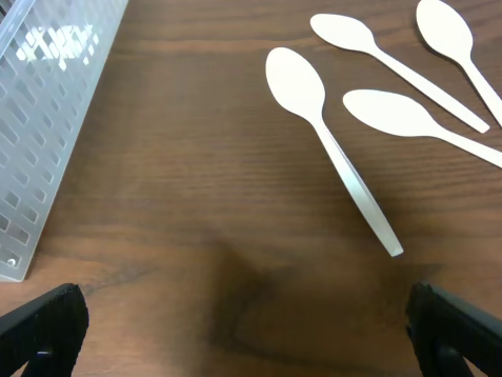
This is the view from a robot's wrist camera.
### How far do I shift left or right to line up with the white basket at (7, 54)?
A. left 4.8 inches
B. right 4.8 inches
A. left 4.8 inches

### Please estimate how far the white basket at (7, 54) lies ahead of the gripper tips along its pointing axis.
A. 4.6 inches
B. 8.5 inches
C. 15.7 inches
A. 4.6 inches

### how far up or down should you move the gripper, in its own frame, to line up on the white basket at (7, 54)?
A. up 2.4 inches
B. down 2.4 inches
A. up 2.4 inches

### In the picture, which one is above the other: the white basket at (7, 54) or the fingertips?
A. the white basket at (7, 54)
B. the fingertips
A. the white basket at (7, 54)

